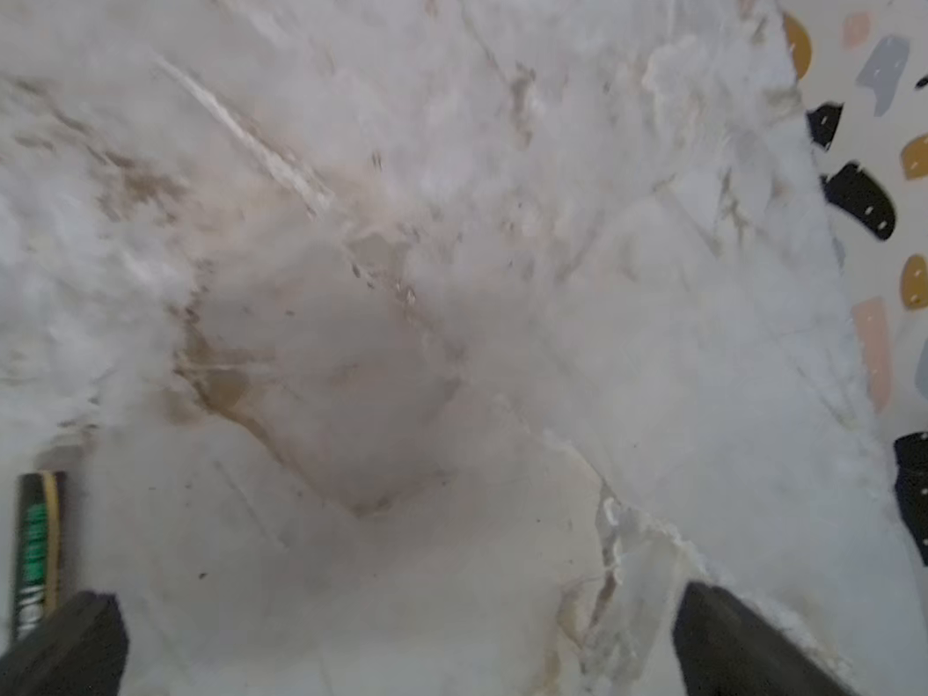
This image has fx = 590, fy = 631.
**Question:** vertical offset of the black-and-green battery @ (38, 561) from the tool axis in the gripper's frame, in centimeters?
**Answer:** down: 2.6 centimeters

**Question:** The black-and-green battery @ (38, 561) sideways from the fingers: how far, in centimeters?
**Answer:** left: 8.5 centimeters

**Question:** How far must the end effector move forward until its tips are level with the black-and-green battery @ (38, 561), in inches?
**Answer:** 1.2 inches

